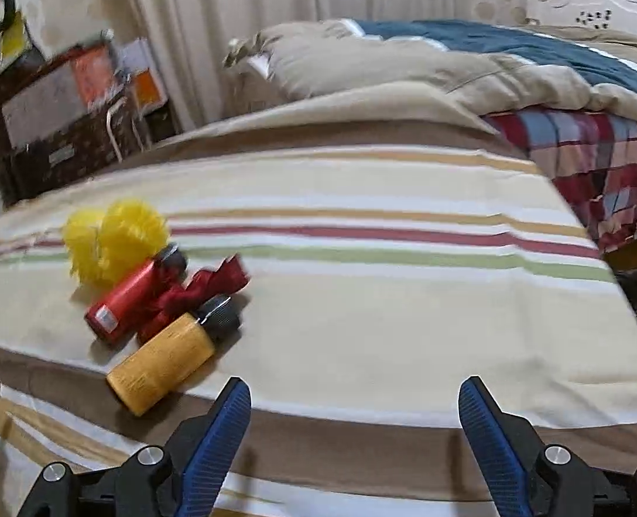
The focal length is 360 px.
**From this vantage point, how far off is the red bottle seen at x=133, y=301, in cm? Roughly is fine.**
The depth is 18 centimeters.

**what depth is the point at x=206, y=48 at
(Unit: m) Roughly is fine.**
Roughly 1.59 meters from the viewpoint.

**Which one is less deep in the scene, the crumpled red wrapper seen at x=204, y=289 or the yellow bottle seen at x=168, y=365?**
The yellow bottle sits closer.

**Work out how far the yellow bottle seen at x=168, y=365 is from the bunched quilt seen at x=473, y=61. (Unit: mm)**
Close to 476 millimeters.

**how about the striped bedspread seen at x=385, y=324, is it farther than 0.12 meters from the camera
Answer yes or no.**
Yes.

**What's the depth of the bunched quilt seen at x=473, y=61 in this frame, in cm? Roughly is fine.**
Somewhere near 39 centimeters.

